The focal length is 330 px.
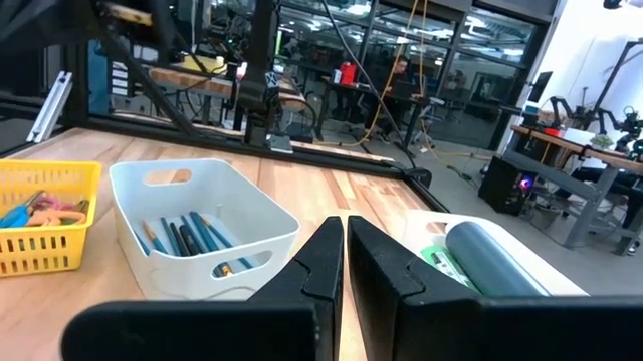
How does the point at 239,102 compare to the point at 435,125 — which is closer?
the point at 239,102

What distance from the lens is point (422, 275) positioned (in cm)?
6.6

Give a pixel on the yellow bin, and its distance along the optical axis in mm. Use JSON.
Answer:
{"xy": [41, 250], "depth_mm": 283}

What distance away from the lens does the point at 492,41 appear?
3.777 m

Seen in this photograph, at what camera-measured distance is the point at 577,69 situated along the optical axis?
3527 millimetres

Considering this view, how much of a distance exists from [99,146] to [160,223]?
308 mm

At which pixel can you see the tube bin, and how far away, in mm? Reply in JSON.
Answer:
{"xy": [426, 223], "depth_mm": 431}

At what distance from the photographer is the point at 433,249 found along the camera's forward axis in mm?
404

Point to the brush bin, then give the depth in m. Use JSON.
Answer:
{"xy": [271, 226], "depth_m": 0.385}

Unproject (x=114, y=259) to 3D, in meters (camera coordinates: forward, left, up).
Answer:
(0.337, 0.217, -0.081)

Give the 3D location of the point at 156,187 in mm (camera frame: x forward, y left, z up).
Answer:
(398, 203, -7)

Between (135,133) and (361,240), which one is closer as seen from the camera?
(361,240)

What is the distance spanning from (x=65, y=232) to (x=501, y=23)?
4.543m

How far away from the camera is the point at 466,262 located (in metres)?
0.367

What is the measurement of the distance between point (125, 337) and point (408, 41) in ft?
12.869

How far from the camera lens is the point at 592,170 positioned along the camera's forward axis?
2497 mm

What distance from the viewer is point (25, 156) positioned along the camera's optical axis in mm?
500

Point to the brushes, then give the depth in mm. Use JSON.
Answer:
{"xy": [191, 236], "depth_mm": 389}

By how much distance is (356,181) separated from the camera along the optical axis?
2.399 feet

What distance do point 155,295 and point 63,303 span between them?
0.079 meters

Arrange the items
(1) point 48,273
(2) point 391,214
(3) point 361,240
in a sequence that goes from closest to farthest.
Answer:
(3) point 361,240
(1) point 48,273
(2) point 391,214
